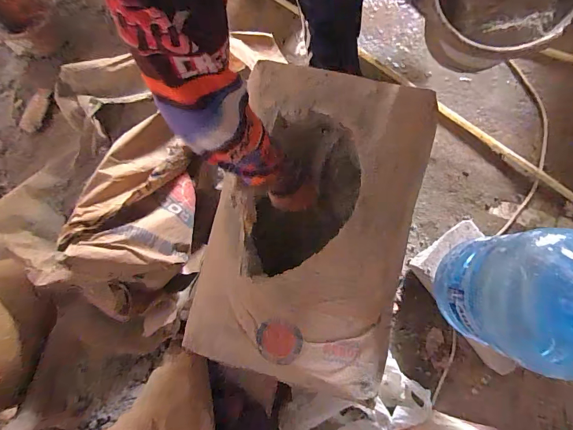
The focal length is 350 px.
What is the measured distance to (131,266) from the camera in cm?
71.4

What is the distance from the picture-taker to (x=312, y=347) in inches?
23.93

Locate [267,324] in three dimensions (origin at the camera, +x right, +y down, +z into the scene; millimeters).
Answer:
(-34, 191, 611)

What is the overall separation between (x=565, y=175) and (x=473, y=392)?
2.333ft

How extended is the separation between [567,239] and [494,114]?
66.5cm

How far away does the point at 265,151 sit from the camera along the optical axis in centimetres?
46.6

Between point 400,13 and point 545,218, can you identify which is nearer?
point 545,218

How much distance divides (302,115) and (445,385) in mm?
908

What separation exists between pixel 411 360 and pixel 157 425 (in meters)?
0.71

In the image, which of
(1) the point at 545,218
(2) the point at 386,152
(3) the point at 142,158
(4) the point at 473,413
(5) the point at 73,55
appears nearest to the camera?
(2) the point at 386,152

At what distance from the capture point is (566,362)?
57.7 cm

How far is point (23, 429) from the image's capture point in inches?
31.86

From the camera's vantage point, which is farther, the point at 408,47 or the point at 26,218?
the point at 408,47

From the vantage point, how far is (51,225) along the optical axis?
0.82 m

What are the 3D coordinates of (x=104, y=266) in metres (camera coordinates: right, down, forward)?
(-0.353, 0.100, 0.679)

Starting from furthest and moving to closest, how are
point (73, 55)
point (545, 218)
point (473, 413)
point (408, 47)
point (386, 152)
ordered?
point (73, 55) → point (408, 47) → point (545, 218) → point (473, 413) → point (386, 152)

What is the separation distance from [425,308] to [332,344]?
23.97 inches

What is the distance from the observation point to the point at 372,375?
0.60 m

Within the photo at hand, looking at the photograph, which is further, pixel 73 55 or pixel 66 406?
pixel 73 55

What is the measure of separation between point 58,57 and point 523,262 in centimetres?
184.7

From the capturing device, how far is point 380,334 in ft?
2.02

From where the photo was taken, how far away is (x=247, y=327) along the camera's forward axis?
612 millimetres

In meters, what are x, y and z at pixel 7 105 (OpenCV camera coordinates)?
(-1.191, -0.468, 1.500)
